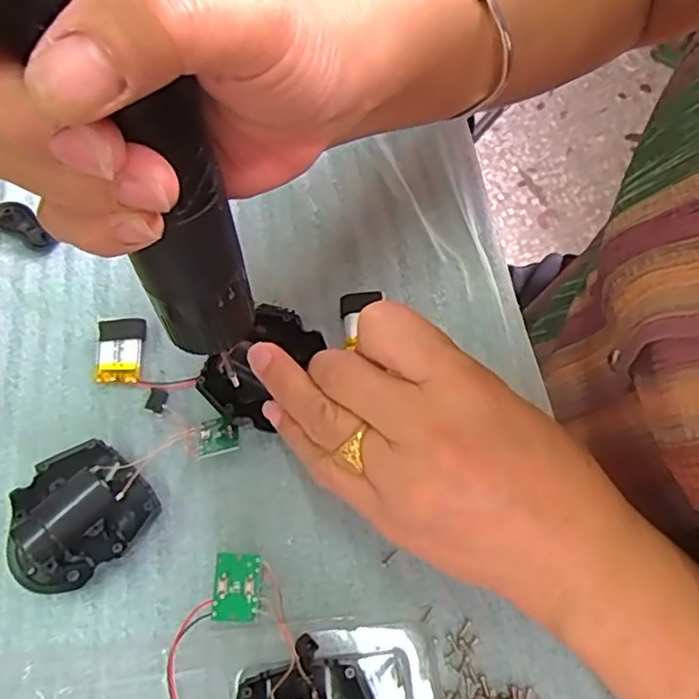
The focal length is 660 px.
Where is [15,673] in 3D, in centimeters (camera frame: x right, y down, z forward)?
(-13.2, 12.8, 26.0)

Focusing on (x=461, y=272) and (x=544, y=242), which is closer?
(x=461, y=272)

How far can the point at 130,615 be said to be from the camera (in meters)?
0.268

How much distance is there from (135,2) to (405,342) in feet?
0.460

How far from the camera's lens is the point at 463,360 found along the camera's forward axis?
0.229 m

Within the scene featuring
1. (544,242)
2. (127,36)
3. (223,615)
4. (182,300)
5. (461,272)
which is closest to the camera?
(127,36)

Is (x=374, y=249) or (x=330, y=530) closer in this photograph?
(x=330, y=530)

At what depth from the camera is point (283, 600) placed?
26.9 centimetres

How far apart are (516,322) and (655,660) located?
15.7 centimetres

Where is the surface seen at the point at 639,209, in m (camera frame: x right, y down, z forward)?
(0.110, -0.053, 0.249)

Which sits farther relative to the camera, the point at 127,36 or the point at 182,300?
the point at 182,300

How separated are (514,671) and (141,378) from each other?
20.4 centimetres

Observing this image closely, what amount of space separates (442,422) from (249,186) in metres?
0.101

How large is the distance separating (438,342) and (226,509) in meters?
0.123

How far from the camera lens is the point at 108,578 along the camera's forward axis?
27.4cm

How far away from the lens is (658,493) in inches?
10.78

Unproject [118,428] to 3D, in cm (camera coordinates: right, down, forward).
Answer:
(-10.5, 3.6, 29.8)

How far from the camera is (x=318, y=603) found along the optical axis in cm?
26.9

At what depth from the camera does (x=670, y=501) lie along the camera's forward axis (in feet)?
0.884

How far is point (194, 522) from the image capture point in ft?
0.931

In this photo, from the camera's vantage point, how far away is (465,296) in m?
0.328

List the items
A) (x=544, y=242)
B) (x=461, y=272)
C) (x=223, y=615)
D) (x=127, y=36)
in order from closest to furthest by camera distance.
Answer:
1. (x=127, y=36)
2. (x=223, y=615)
3. (x=461, y=272)
4. (x=544, y=242)

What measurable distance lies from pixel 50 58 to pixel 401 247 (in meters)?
0.224
